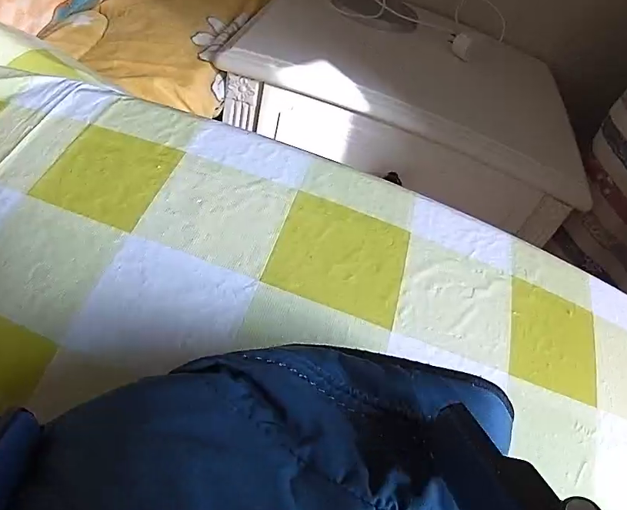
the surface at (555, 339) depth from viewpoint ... 207 mm
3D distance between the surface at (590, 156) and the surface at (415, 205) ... 560 mm
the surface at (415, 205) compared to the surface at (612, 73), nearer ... the surface at (415, 205)
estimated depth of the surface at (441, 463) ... 104 mm
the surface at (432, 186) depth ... 612 mm
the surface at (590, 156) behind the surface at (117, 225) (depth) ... 443 mm
